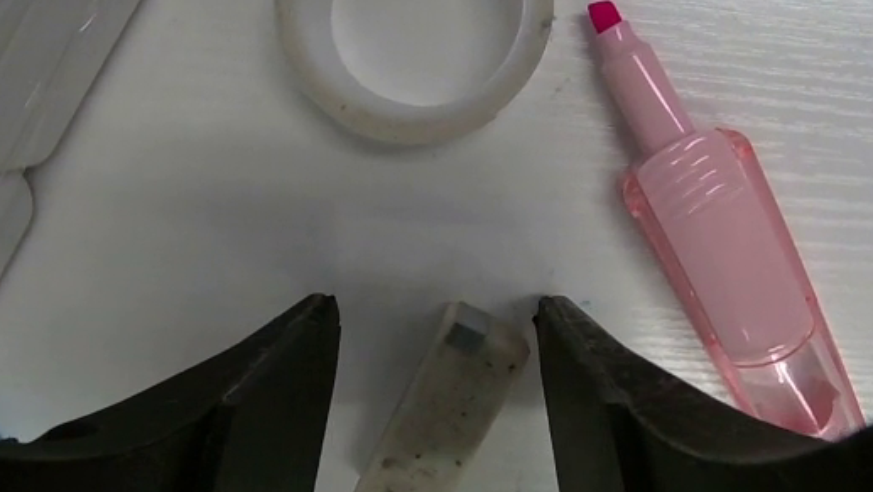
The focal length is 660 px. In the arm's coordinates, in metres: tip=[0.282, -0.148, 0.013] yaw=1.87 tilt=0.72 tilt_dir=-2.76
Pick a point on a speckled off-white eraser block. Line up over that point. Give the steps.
Speckled off-white eraser block: pixel (448, 408)
Spot straight below the gripper: (434, 305)
Gap right in the picture ≈ 0.004 m
Gap up in the picture ≈ -0.021 m
Picture right, in the arm's axes = (cos(yaw), sin(yaw)) = (cos(1.87), sin(1.87)) = (-0.295, 0.956)
Picture up, in the arm's axes = (-sin(yaw), cos(yaw)) = (-0.956, -0.295)
Move = gap right × picture right + gap up × picture up = 0.004 × (-0.295, 0.956) + (-0.021) × (-0.956, -0.295) = (0.019, 0.010) m
Goal = tip + move = (0.282, -0.148) + (0.019, 0.010) = (0.301, -0.138) m
Length of the move = √(0.019² + 0.010²) = 0.021 m
Lined up already (within 0.02 m)? 0.021 ≥ 0.02, so no
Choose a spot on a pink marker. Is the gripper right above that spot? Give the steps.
Pink marker: pixel (699, 196)
Spot straight below the gripper: (434, 305)
Gap right in the picture ≈ 0.054 m
Gap up in the picture ≈ 0.027 m
Picture right, in the arm's axes = (cos(yaw), sin(yaw)) = (cos(1.87), sin(1.87)) = (-0.295, 0.956)
Picture up, in the arm's axes = (-sin(yaw), cos(yaw)) = (-0.956, -0.295)
Move = gap right × picture right + gap up × picture up = 0.054 × (-0.295, 0.956) + 0.027 × (-0.956, -0.295) = (-0.042, 0.044) m
Goal = tip + move = (0.282, -0.148) + (-0.042, 0.044) = (0.240, -0.104) m
Length of the move = √((-0.042)² + 0.044²) = 0.061 m
Lined up (within 0.02 m)? 0.061 ≥ 0.02, so no
